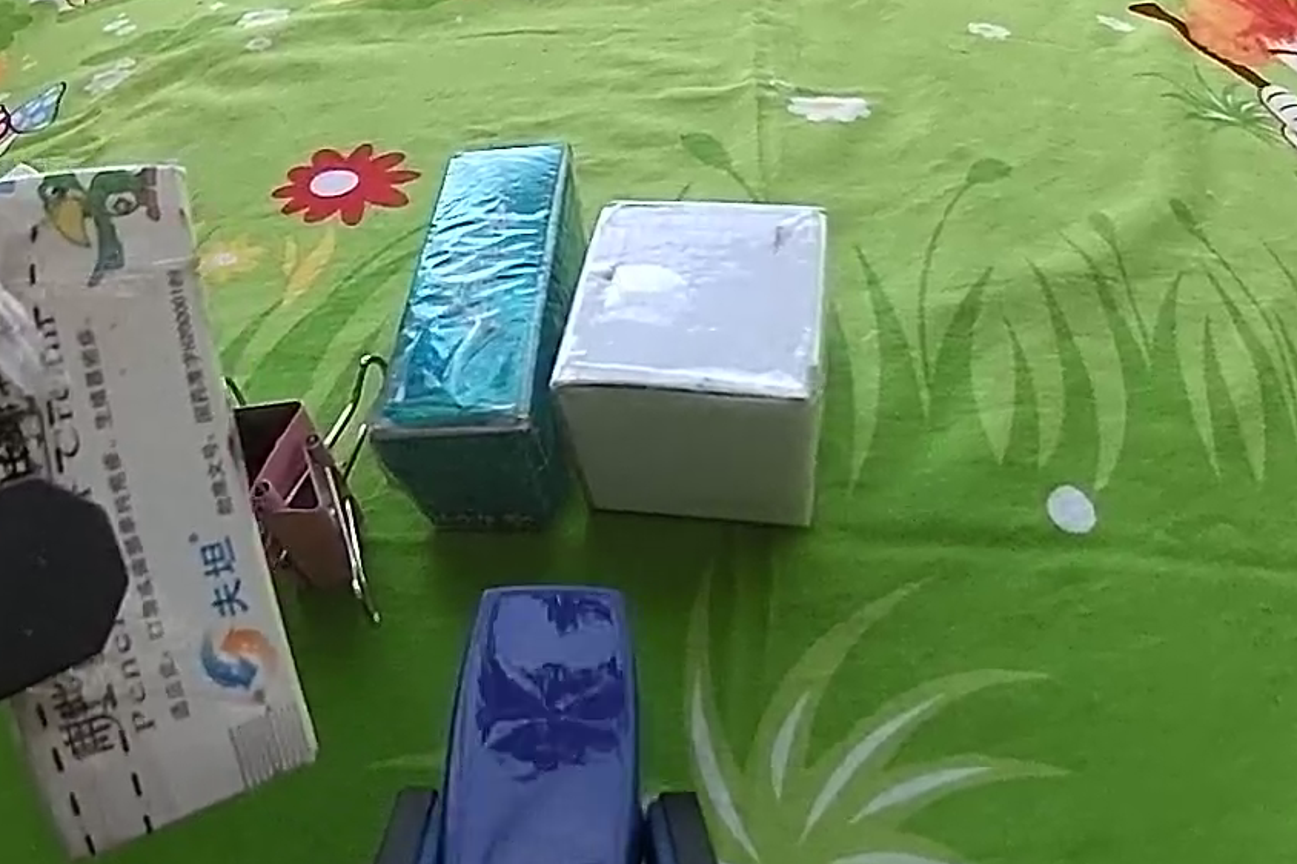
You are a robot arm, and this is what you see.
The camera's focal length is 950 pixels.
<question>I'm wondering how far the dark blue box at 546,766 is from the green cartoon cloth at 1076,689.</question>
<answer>Approximately 9.0 cm.</answer>
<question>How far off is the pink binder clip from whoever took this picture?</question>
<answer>Its depth is about 15.5 cm.</answer>
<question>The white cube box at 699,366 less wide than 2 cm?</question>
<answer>no</answer>
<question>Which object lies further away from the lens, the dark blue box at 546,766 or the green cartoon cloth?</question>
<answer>Probably the green cartoon cloth.</answer>
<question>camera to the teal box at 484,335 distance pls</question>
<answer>The camera is 15.1 cm from the teal box at 484,335.</answer>
